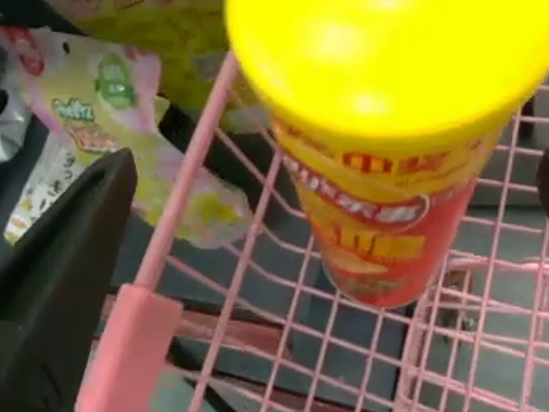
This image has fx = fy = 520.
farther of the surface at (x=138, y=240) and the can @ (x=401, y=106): the surface at (x=138, y=240)
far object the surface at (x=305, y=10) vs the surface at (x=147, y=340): the surface at (x=147, y=340)
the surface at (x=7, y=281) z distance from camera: 8.6 centimetres
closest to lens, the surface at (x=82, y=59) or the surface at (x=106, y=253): the surface at (x=106, y=253)
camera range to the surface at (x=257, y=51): 10.3 centimetres
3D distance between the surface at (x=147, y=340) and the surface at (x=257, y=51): 13.9 centimetres
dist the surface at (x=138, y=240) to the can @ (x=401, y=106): 43.5 centimetres
